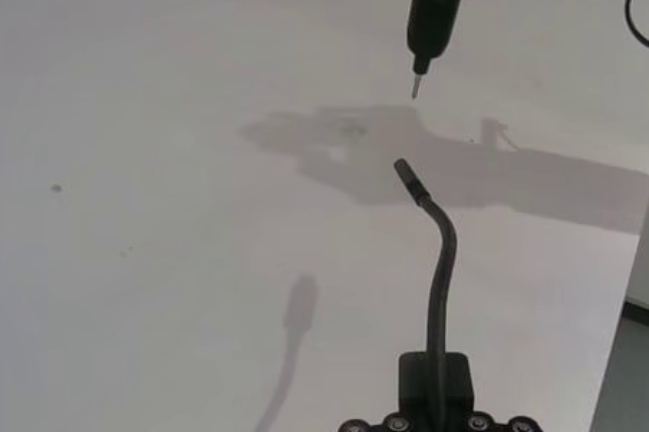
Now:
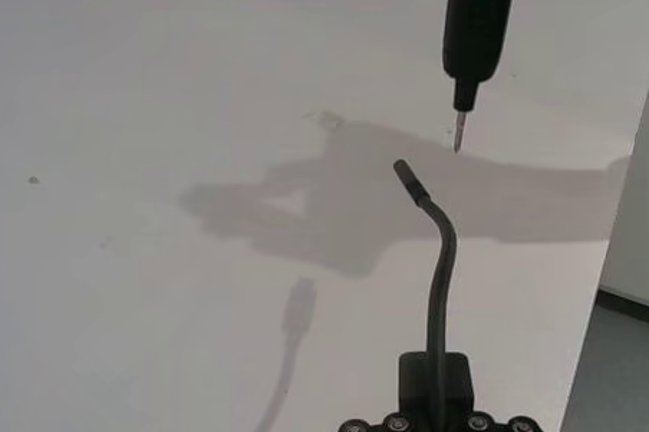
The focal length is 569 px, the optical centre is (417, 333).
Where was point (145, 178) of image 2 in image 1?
[168, 183]
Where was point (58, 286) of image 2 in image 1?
[80, 290]
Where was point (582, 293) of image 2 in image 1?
[608, 303]
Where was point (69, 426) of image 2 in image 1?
out of view
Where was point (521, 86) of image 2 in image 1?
[546, 94]
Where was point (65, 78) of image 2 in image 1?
[91, 82]
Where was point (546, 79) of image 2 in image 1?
[571, 87]
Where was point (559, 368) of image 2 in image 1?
[583, 382]
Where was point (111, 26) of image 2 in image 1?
[137, 31]
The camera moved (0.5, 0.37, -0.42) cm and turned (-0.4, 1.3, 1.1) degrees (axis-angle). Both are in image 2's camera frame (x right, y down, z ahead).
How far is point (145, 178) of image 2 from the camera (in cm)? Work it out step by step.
Match in image 1: (168, 183)
Lens distortion: small
With the camera's turn undone = (168, 183) rotated by (0.4, -1.3, -1.1) degrees = (149, 182)
Parallax in x = 149 - 145 = 4 px, too small to triangulate
Depth ~ 33.8 cm
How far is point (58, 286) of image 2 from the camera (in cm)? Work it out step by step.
Match in image 1: (80, 290)
Lens distortion: small
With the camera's turn undone = (80, 290) rotated by (0.4, -1.3, -1.1) degrees = (61, 292)
Parallax in y = 292 - 286 = 6 px, too small to triangulate
Depth ~ 29.3 cm
